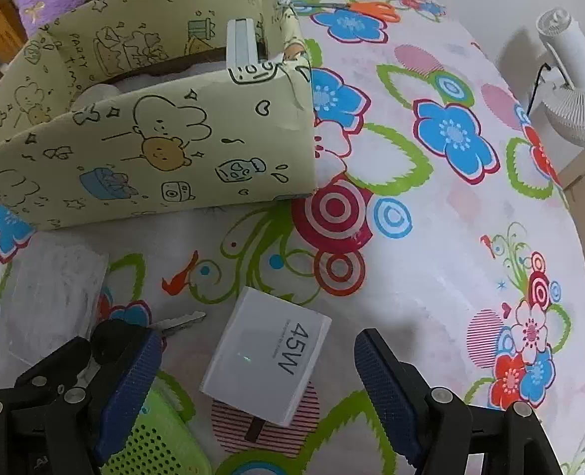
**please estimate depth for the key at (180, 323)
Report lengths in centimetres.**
15.8

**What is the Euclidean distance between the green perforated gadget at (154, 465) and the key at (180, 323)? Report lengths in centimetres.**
8.6

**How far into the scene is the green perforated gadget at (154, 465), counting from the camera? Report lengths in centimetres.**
12.0

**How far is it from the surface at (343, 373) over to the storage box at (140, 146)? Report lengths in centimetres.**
14.9

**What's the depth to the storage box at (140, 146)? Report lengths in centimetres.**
11.4

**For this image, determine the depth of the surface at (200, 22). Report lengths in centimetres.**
18.7

